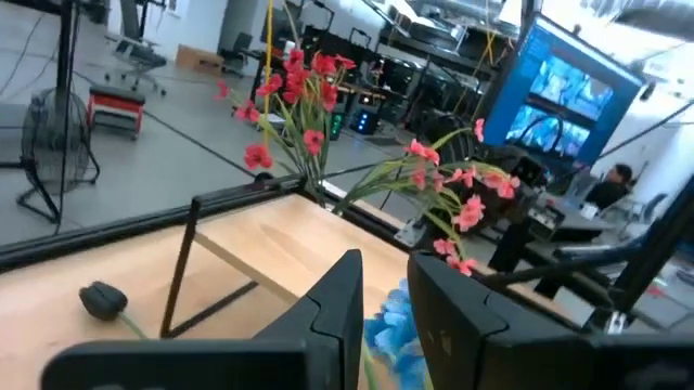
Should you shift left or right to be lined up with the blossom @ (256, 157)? left
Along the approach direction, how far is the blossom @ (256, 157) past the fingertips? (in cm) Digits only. 33.0
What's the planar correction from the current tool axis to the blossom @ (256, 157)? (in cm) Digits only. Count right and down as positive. -12.7, 4.5
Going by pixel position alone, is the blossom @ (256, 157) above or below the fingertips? above
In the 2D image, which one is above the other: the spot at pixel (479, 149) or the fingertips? the spot at pixel (479, 149)
